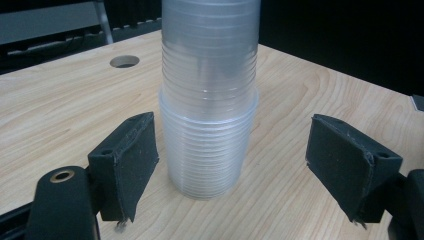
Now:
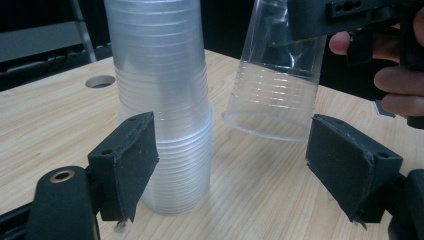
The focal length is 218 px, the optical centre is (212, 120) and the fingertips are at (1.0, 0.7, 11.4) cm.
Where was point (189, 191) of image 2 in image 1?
[222, 177]
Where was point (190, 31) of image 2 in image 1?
[247, 14]
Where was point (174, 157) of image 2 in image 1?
[211, 140]
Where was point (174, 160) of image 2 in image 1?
[211, 144]
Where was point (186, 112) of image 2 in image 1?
[231, 94]
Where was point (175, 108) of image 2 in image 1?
[221, 88]
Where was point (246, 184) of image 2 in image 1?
[277, 173]
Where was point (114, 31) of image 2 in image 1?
[167, 8]
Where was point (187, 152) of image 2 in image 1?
[225, 137]
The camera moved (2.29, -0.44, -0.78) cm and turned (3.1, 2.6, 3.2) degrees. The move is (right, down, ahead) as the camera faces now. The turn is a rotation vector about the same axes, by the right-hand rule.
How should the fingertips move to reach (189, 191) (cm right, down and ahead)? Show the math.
Same point in image 1: (222, 177)
Lens distortion: small
With the camera's turn undone = (222, 177) rotated by (-3.1, -2.6, -3.2) degrees = (216, 189)
Disparity in x = 216 - 189 = 27 px
Pixels from centre = 216 - 212 = 4 px
Depth = (focal length * move right - pixels from centre * move ahead) / disparity = (218 * 2.29 - 4 * (-0.78)) / 27 = (499.22 - (-3.12)) / 27 = 502.34 / 27 = 18.6 cm
Right of the camera = (x - centre x) * depth / focal length = (189 - 212) * 18.6 / 218 = -2.0 cm
Down from the camera = (y - centre y) * depth / focal length = (191 - 120) * 18.6 / 218 = 6.1 cm
From the fingertips = (right, down, depth) - fingertips = (-2.0, 6.1, 18.6) - (1.0, 0.7, 11.4) = (-3.0, 5.4, 7.2) cm
Between the fingers? no
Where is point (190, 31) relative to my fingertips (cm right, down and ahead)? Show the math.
Same point in image 1: (247, 14)
Lens distortion: small
With the camera's turn undone = (247, 14) rotated by (-3.1, -2.6, -3.2) degrees = (231, 27)
Disparity in x = 231 - 190 = 41 px
Pixels from centre = 231 - 212 = 19 px
Depth = (focal length * move right - pixels from centre * move ahead) / disparity = (218 * 2.29 - 19 * (-0.78)) / 41 = (499.22 - (-14.82)) / 41 = 514.04 / 41 = 12.5 cm
Right of the camera = (x - centre x) * depth / focal length = (190 - 212) * 12.5 / 218 = -1.3 cm
Down from the camera = (y - centre y) * depth / focal length = (31 - 120) * 12.5 / 218 = -5.1 cm
From the fingertips = (right, down, depth) - fingertips = (-1.3, -5.1, 12.5) - (1.0, 0.7, 11.4) = (-2.3, -5.8, 1.1) cm
Between the fingers? no
